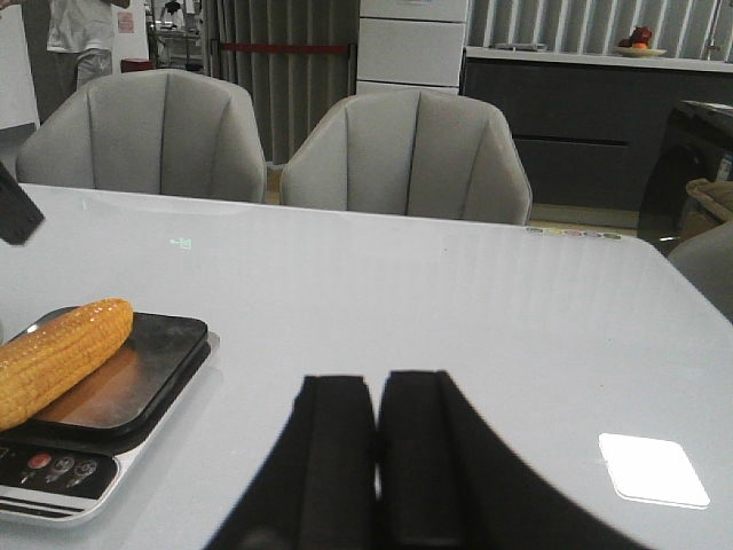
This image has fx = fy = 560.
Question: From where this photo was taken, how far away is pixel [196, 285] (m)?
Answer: roughly 0.617 meters

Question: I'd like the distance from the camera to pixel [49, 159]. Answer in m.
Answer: roughly 1.117 meters

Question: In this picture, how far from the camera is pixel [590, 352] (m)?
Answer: roughly 0.528 meters

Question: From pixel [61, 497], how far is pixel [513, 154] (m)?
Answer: roughly 0.923 meters

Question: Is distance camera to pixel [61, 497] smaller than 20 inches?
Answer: yes

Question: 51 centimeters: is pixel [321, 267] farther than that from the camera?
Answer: yes

